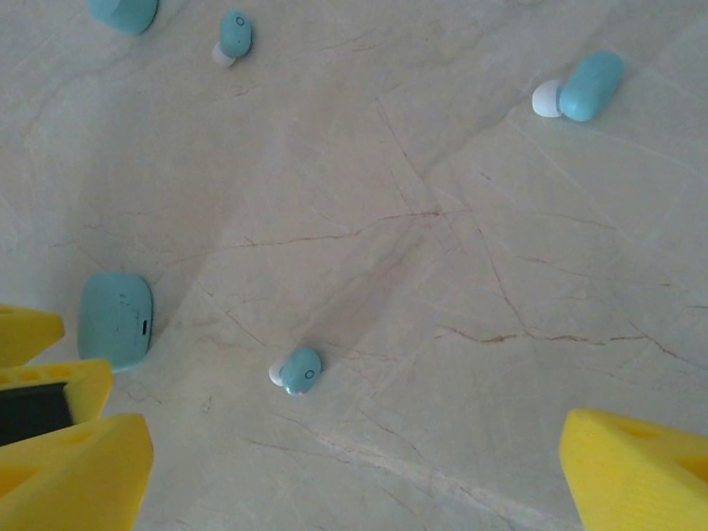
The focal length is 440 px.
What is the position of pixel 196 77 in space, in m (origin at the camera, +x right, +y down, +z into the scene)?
(-0.089, -0.107, 0.249)

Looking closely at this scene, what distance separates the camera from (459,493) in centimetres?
16.9

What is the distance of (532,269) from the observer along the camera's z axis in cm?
15.9

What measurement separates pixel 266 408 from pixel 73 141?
24.2 centimetres

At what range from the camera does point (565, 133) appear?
15.5cm

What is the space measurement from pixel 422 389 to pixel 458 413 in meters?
0.016

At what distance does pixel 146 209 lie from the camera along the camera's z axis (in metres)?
0.266

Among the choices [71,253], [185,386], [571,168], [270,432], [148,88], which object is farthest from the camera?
[71,253]

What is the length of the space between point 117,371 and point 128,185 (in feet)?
0.390

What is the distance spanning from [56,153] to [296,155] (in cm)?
22.2

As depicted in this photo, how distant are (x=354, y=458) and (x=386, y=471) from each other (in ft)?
0.052

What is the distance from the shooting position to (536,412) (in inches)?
6.17

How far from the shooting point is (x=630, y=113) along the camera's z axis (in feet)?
0.478

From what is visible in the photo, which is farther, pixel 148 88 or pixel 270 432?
pixel 148 88

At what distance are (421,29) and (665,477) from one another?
175mm

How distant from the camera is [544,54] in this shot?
15.9 cm

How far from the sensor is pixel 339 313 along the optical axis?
0.648 feet

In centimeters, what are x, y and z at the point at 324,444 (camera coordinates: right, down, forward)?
(-1.3, 8.1, 19.9)

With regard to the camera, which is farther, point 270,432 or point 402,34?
point 270,432

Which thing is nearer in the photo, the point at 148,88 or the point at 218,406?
the point at 218,406

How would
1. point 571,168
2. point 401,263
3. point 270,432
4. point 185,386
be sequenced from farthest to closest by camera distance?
point 185,386
point 270,432
point 401,263
point 571,168

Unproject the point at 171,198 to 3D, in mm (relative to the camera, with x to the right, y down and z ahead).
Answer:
(-106, -39, 256)

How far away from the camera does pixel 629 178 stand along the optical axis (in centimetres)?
14.5
